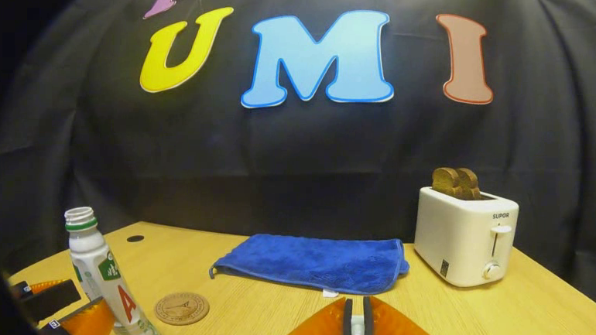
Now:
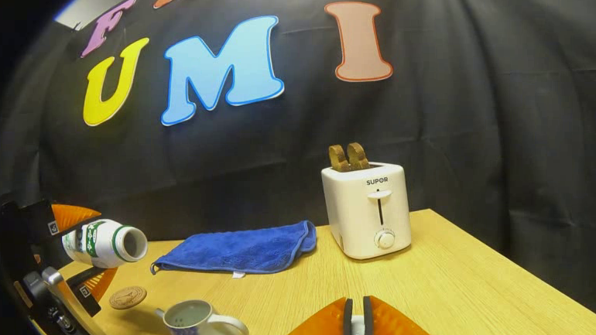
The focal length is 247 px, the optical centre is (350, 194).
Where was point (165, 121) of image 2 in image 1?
[245, 102]
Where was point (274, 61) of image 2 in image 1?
[384, 62]
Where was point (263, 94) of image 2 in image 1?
[369, 95]
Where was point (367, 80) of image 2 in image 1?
[470, 102]
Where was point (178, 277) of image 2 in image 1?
[248, 286]
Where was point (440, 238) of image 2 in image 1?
[525, 271]
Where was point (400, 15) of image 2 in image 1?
[501, 39]
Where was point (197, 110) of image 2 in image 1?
[288, 97]
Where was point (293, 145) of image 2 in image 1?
[391, 156]
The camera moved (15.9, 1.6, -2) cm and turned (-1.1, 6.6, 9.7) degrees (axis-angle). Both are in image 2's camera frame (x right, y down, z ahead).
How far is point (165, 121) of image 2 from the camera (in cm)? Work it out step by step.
In image 1: (245, 102)
Lens distortion: too large to triangulate
Estimated depth ≈ 53.8 cm
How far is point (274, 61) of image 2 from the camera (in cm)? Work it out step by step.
In image 1: (384, 62)
Lens distortion: too large to triangulate
Estimated depth ≈ 55.6 cm
